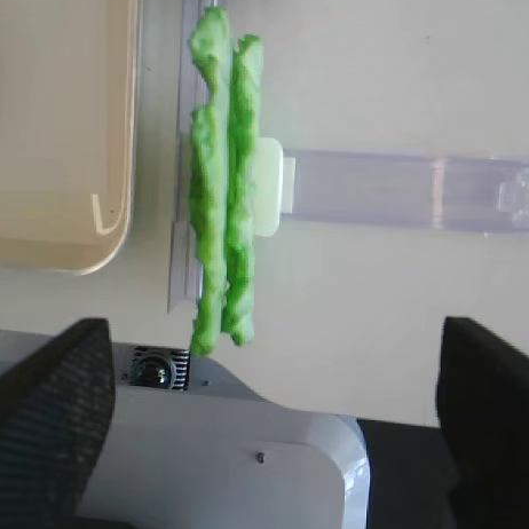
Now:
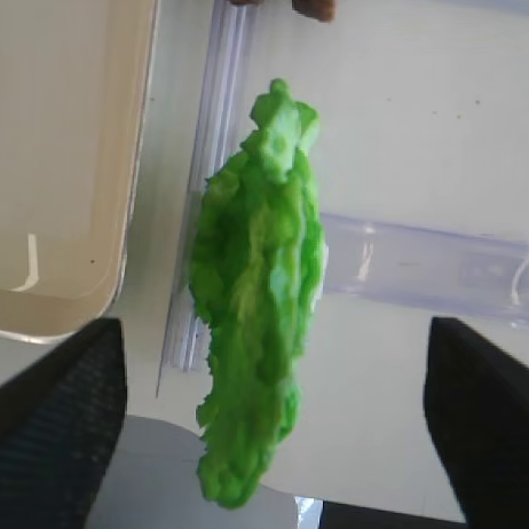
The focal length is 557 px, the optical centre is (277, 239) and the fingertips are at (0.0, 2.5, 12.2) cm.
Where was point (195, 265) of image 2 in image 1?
[192, 201]
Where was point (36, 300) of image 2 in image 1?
[65, 247]
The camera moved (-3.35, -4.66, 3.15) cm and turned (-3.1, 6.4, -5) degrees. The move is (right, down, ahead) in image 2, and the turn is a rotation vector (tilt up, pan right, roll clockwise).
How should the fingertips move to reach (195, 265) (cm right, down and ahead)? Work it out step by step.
In image 1: (192, 201)
Lens distortion: small
Without the rotation = (192, 201) rotated by (3.1, -6.4, 5) degrees = (131, 159)
Parallax in y = 159 − 265 = -106 px
Pixels from centre = 159 − 239 = -80 px
Depth = (focal length × move down − pixels from centre × move ahead) / parallax = (557 × (-4.66) − (-80) × 3.15) / (-106) = (-2595.62 − (-252)) / (-106) = -2343.62 / (-106) = 22.1 cm
Right of the camera = (x − centre x) × depth / focal length = (195 − 277) × 22.1 / 557 = -3.3 cm
Down from the camera = (y − centre y) × depth / focal length = (265 − 239) × 22.1 / 557 = 1.0 cm
Offset = (right, down, depth) − fingertips = (-3.3, 1.0, 22.1) − (0.0, 2.5, 12.2) = (-3.3, -1.5, 9.9) cm
Between the fingers? no
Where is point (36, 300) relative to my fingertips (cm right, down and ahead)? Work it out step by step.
In image 1: (65, 247)
Lens distortion: small
Without the rotation = (65, 247) rotated by (3.1, -6.4, 5) degrees = (-9, 194)
Parallax in y = 194 − 300 = -106 px
Pixels from centre = 194 − 239 = -45 px
Depth = (focal length × move down − pixels from centre × move ahead) / parallax = (557 × (-4.66) − (-45) × 3.15) / (-106) = (-2595.62 − (-141.75)) / (-106) = -2453.87 / (-106) = 23.1 cm
Right of the camera = (x − centre x) × depth / focal length = (36 − 277) × 23.1 / 557 = -10.0 cm
Down from the camera = (y − centre y) × depth / focal length = (300 − 239) × 23.1 / 557 = 2.5 cm
Offset = (right, down, depth) − fingertips = (-10.0, 2.5, 23.1) − (0.0, 2.5, 12.2) = (-10.0, 0.0, 10.9) cm
Between the fingers? no
